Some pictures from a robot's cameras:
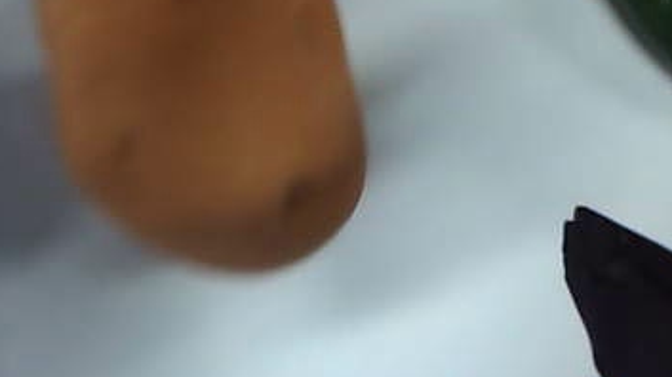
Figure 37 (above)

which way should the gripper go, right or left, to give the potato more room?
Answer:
Right.
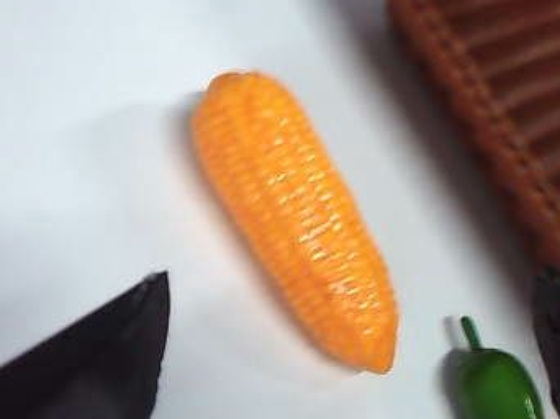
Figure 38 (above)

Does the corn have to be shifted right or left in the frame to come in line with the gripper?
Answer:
Right.
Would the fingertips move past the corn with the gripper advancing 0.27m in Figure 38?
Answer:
Yes.
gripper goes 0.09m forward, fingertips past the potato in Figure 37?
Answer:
Yes.
